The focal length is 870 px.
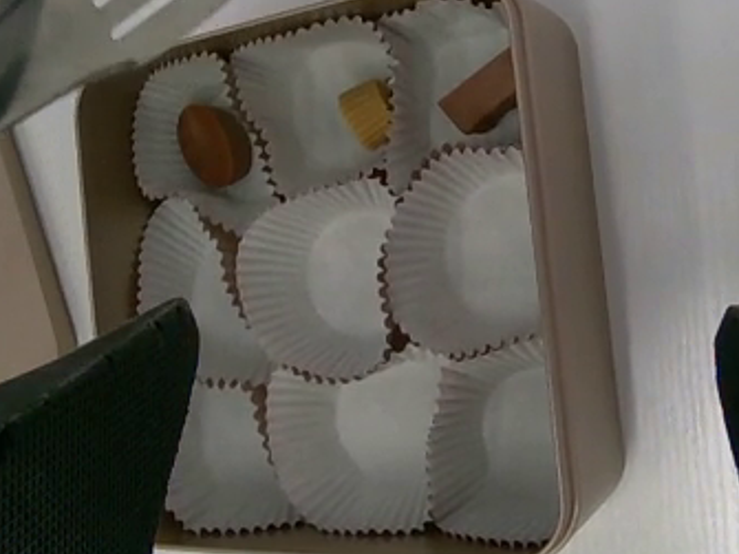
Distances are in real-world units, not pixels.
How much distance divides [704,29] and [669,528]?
17.0 centimetres

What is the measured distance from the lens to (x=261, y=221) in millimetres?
333

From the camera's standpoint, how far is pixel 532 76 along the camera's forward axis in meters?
0.253

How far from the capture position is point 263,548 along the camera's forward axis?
1.048 feet

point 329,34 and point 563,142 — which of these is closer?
point 563,142

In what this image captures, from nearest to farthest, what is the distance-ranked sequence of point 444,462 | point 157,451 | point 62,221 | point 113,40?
point 157,451
point 113,40
point 444,462
point 62,221

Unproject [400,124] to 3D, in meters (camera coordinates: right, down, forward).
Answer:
(0.011, -0.054, 0.304)

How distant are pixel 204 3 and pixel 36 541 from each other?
117 mm

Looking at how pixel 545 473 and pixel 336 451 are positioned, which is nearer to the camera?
pixel 545 473

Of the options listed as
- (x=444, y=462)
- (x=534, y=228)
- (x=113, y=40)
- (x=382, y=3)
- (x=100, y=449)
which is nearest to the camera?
(x=100, y=449)

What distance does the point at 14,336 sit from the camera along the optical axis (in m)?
0.452

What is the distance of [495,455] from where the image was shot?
319 millimetres

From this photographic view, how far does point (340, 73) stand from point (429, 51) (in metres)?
0.043

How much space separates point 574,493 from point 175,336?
0.511 feet

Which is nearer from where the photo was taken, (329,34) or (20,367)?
(329,34)

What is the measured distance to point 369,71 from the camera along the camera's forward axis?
33.3 cm

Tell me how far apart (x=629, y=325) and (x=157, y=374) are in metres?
0.199

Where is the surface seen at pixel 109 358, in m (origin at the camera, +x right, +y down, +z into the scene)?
(-0.034, 0.011, 0.120)

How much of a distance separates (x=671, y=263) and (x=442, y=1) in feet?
0.385

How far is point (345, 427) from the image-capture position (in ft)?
1.156

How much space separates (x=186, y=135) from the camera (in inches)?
14.24

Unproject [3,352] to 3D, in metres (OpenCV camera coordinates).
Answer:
(-0.182, 0.037, 0.457)

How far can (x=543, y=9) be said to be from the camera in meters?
0.275
